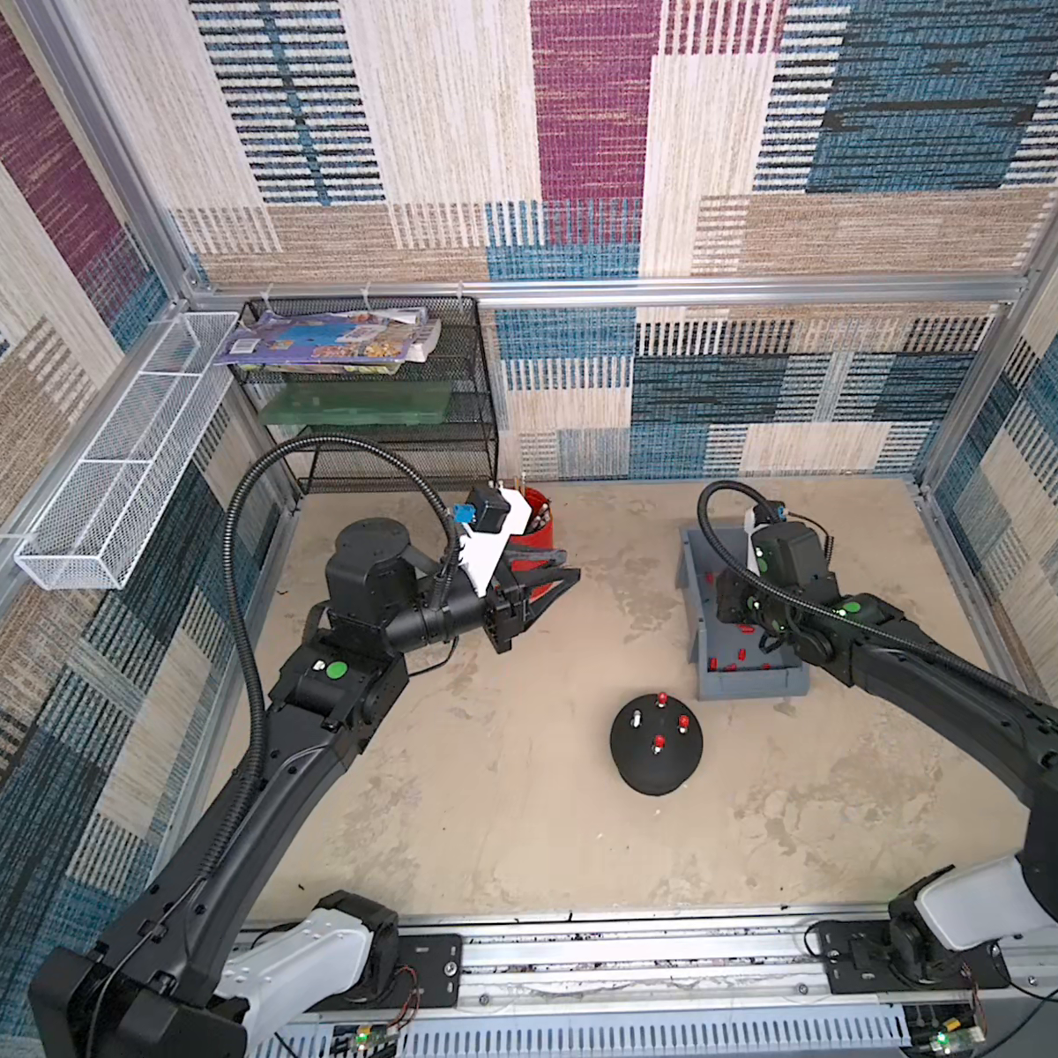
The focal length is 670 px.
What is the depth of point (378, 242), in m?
0.907
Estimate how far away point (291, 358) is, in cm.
80.6
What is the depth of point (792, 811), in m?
0.865
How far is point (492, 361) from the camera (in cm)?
106.3
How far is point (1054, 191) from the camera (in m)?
0.876
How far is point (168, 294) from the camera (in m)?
0.924
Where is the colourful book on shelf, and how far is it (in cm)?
(367, 340), 83.6 cm
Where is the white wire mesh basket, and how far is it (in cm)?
(91, 529), 71.8 cm
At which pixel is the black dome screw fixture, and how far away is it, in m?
(658, 740), 0.791 m
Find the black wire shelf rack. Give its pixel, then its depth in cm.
(413, 429), 117.7 cm
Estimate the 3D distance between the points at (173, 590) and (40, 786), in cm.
29.7
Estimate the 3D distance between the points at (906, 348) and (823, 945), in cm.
86.1
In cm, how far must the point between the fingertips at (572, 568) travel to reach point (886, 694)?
30.5
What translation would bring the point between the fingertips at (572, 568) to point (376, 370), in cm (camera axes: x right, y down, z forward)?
-23.8, -23.3, 14.6
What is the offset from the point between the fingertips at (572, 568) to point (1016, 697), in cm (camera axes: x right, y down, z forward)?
33.7, 9.4, -15.2
